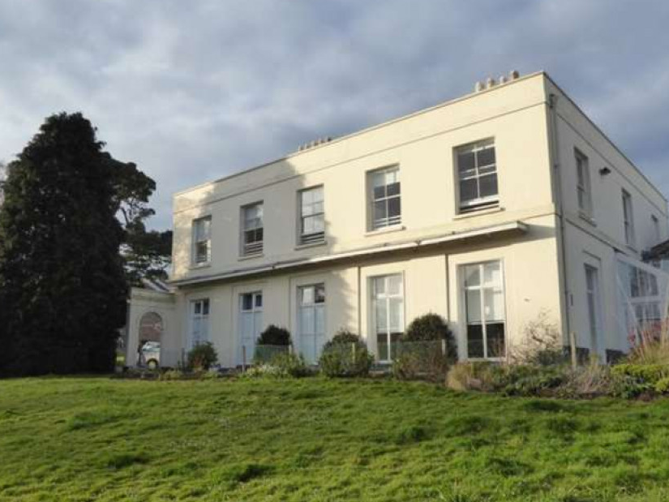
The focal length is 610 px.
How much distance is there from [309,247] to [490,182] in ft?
20.2

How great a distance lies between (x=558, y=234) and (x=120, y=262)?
1518 centimetres

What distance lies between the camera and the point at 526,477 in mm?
5526

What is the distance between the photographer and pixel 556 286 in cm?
1401

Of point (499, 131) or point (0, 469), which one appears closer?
point (0, 469)

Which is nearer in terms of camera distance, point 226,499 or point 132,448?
point 226,499

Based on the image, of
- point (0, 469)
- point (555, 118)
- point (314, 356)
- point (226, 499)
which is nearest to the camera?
point (226, 499)

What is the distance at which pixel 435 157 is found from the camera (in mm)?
16836

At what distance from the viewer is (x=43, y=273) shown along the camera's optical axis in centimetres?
1983

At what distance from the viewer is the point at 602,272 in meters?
16.6

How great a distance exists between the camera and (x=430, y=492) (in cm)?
528

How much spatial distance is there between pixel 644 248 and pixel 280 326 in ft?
42.3

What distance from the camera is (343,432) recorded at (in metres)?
7.94

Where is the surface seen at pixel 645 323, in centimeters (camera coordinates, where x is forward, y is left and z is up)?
(1377, -691, -163)

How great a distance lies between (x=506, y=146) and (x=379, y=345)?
6210 millimetres

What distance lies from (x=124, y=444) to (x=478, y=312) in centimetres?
985

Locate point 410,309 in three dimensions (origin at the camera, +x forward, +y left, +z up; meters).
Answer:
(16.43, -2.04, -1.56)

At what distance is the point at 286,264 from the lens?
19.3m

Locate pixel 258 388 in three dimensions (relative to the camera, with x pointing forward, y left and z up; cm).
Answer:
(1175, 147, -264)

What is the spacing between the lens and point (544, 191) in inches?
580

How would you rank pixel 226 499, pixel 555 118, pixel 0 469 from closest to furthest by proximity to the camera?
pixel 226 499, pixel 0 469, pixel 555 118

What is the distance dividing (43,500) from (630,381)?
29.1 feet
